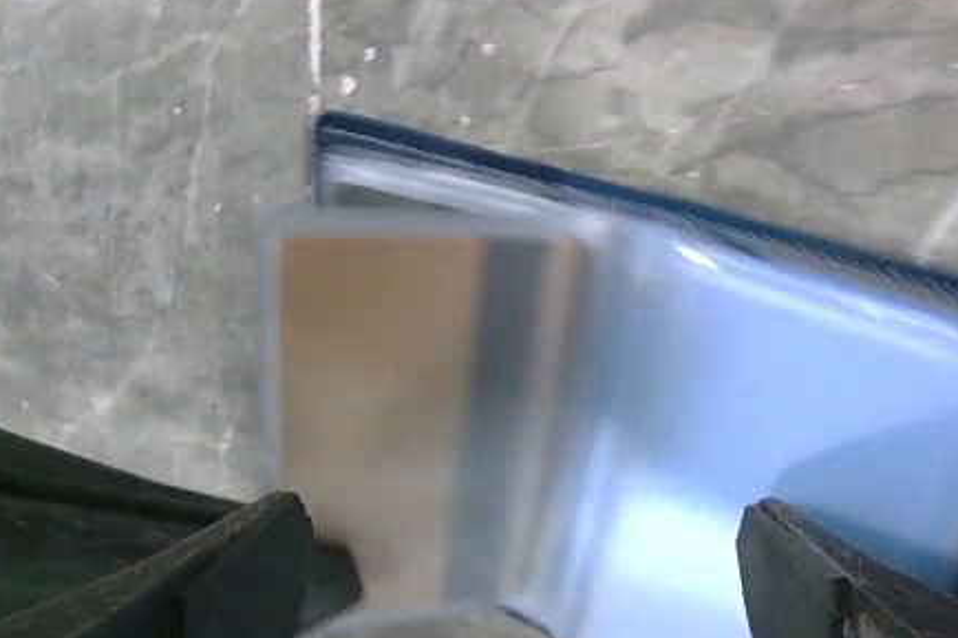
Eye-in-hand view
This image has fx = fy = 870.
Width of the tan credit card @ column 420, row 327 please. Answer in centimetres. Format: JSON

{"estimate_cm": 5.9}

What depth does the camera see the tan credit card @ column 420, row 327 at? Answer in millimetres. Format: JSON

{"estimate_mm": 157}

